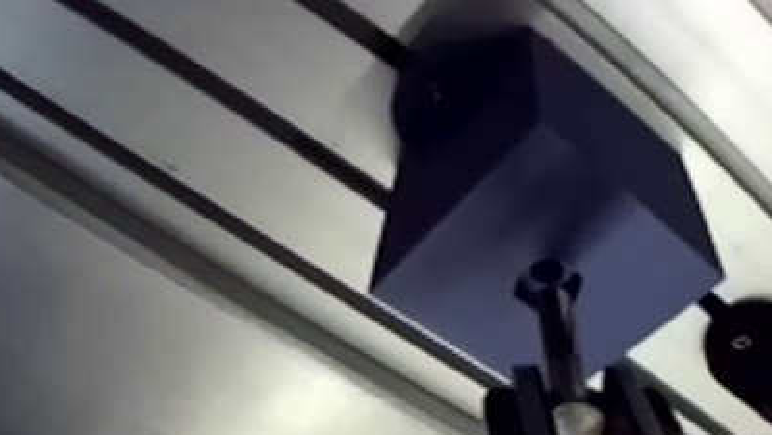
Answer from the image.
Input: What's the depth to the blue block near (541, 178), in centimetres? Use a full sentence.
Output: Along the camera's viewing axis, the blue block near (541, 178) is 18.5 cm out.
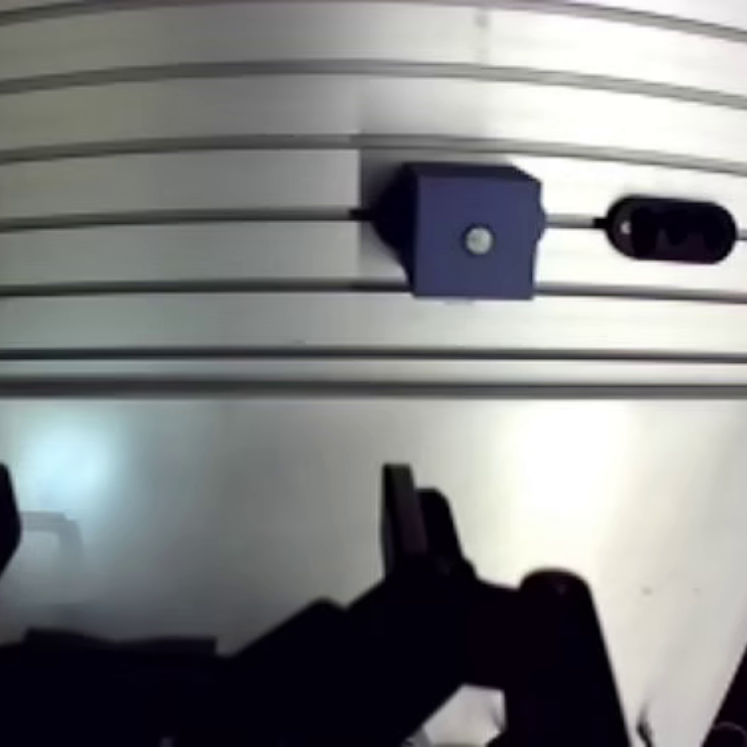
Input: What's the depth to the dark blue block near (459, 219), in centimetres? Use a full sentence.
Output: Along the camera's viewing axis, the dark blue block near (459, 219) is 43.4 cm out.
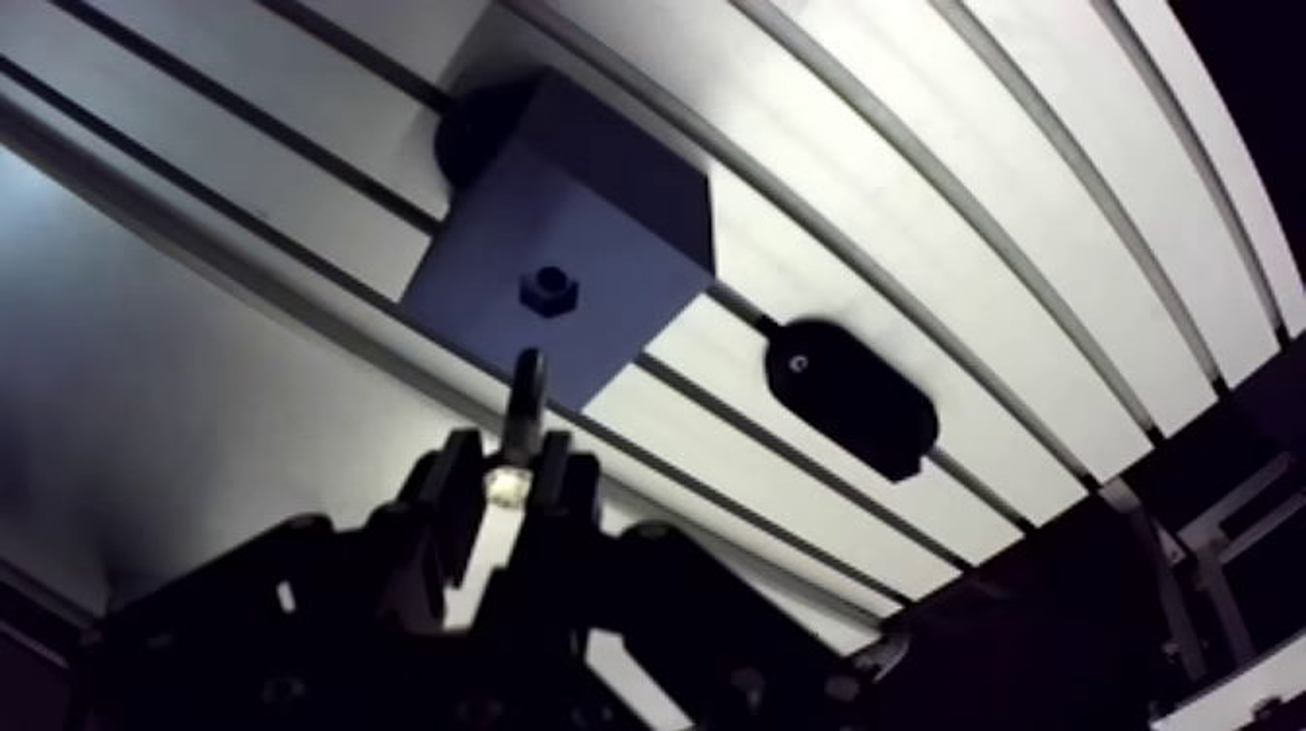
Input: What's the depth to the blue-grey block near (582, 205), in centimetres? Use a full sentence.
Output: Along the camera's viewing axis, the blue-grey block near (582, 205) is 21.0 cm out.
